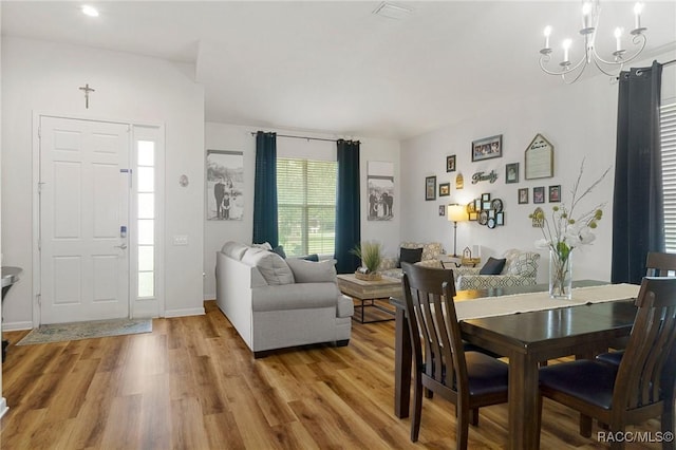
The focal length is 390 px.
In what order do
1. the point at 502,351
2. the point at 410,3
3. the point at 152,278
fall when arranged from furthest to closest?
the point at 152,278
the point at 410,3
the point at 502,351

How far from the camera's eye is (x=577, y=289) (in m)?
2.89

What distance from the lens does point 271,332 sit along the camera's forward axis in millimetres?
3580

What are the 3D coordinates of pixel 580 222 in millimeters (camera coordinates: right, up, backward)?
(2833, 31, -4594)

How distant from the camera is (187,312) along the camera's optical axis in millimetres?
5035

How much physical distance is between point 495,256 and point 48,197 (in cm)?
575

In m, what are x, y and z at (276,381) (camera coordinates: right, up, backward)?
(-0.48, -1.21, -3.04)

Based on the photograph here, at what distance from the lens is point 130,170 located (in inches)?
188

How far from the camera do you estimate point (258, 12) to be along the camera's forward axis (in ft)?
10.6

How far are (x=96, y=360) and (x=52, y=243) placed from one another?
1774 mm

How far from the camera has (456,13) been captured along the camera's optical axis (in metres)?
3.20

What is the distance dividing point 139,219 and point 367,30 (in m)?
3.44

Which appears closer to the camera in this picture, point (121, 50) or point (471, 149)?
point (121, 50)

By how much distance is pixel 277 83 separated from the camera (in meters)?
4.84

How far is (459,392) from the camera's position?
1.90 meters

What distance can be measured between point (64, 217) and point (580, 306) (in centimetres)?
507

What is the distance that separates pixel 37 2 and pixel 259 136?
11.4ft

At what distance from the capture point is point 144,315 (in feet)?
15.8

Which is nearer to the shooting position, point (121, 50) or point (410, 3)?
point (410, 3)

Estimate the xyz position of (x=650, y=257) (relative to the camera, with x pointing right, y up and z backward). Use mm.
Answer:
(2288, -236, -2881)

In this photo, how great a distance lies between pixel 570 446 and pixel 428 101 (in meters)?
4.44

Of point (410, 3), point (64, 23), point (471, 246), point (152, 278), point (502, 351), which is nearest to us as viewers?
point (502, 351)

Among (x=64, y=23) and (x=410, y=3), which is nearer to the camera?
(x=410, y=3)
